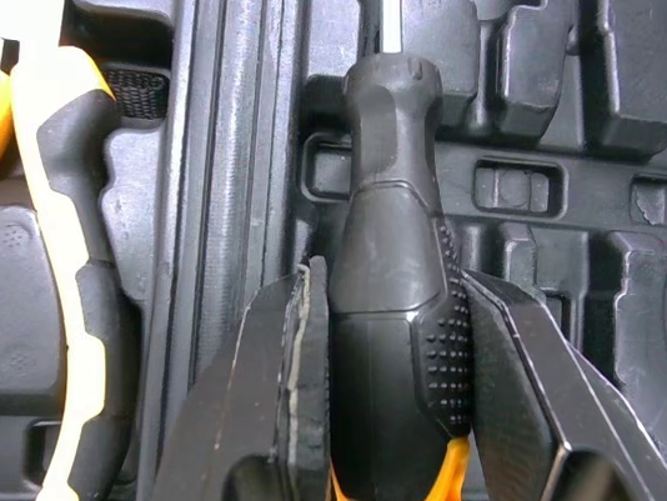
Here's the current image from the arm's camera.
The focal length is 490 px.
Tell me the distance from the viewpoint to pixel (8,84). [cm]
11.1cm

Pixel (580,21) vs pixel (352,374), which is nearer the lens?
Pixel (352,374)

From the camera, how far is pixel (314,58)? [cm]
11.1cm

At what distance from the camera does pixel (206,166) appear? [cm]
10.7cm

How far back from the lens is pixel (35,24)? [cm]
11.2cm

